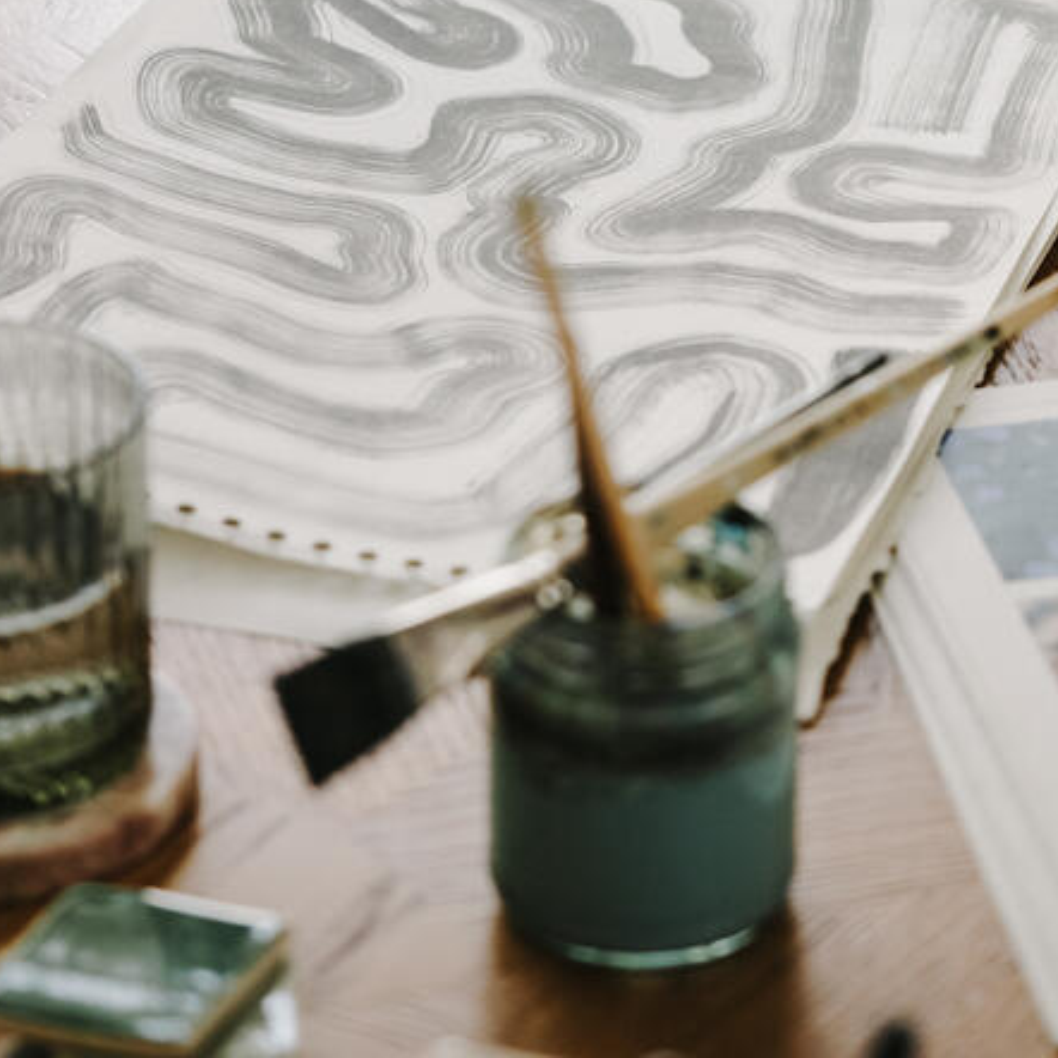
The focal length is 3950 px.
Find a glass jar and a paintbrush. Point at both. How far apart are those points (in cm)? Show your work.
Glass jar: pixel (652, 762), depth ~ 90.1 cm
Paintbrush: pixel (671, 501), depth ~ 90.9 cm
Gap across the image ~ 5.9 cm
Depth gap = 90.9 - 90.1 = 0.8 cm
Straight-line distance = sqrt(gap across the image**2 + depth gap**2) = sqrt(5.9**2 + 0.8**2) = 6.0 cm
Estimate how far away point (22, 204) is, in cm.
120.5
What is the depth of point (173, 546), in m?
1.066
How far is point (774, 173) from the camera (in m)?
1.257
